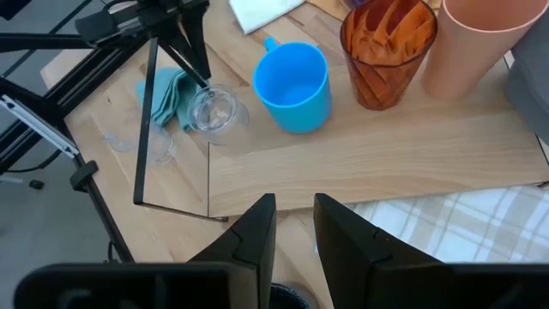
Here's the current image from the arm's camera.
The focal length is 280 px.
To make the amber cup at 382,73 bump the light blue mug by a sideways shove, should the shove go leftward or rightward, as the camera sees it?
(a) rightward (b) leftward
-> b
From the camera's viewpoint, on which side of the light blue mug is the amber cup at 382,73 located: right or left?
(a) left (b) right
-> b
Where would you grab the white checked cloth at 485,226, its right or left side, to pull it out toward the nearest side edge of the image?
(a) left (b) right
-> b
